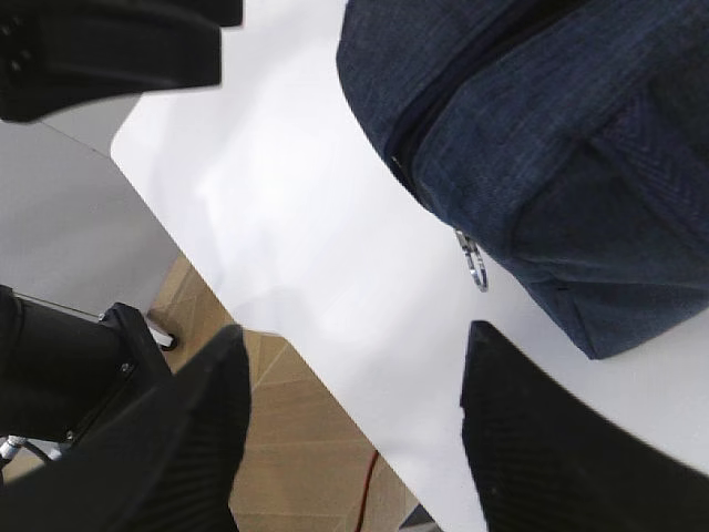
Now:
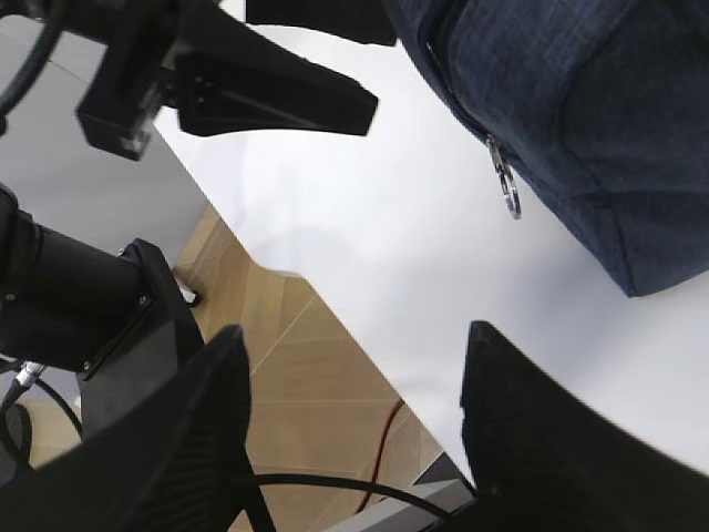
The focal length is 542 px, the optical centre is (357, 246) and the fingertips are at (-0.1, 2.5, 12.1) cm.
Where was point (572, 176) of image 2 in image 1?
[528, 273]
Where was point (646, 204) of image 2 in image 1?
[596, 290]
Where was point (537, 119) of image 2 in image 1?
[492, 240]
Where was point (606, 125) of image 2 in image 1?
[552, 246]
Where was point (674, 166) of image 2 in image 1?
[614, 270]
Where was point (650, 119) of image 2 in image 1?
[589, 242]
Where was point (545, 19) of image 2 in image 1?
[493, 161]
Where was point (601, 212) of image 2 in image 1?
[559, 293]
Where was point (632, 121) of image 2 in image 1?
[573, 243]
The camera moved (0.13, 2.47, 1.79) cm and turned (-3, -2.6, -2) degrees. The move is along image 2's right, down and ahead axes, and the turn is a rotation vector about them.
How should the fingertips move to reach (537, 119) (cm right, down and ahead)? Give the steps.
In image 1: (492, 240)
Lens distortion: small
Without the rotation = (492, 240) rotated by (3, 2.6, 2) degrees = (519, 217)
Shift in y = 217 - 119 = 98 px
Pixels from centre = 217 - 246 = -29 px
Depth = (focal length * move down - pixels from centre * move ahead) / shift = (542 * 2.47 - (-29) * 1.79) / 98 = (1338.74 - (-51.91)) / 98 = 1390.65 / 98 = 14.2 cm
Right of the camera = (x - centre x) * depth / focal length = (537 - 357) * 14.2 / 542 = 4.7 cm
Down from the camera = (y - centre y) * depth / focal length = (119 - 246) * 14.2 / 542 = -3.3 cm
Offset = (right, down, depth) - fingertips = (4.7, -3.3, 14.2) - (-0.1, 2.5, 12.1) = (4.8, -5.8, 2.1) cm
Between the fingers? no
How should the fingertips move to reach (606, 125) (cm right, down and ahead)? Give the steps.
In image 1: (552, 246)
Lens distortion: small
Without the rotation = (552, 246) rotated by (3, 2.6, 2) degrees = (581, 225)
Shift in y = 225 - 125 = 100 px
Pixels from centre = 225 - 246 = -21 px
Depth = (focal length * move down - pixels from centre * move ahead) / shift = (542 * 2.47 - (-21) * 1.79) / 100 = (1338.74 - (-37.59)) / 100 = 1376.33 / 100 = 13.8 cm
Right of the camera = (x - centre x) * depth / focal length = (606 - 357) * 13.8 / 542 = 6.3 cm
Down from the camera = (y - centre y) * depth / focal length = (125 - 246) * 13.8 / 542 = -3.1 cm
Offset = (right, down, depth) - fingertips = (6.3, -3.1, 13.8) - (-0.1, 2.5, 12.1) = (6.4, -5.6, 1.7) cm
Between the fingers? no
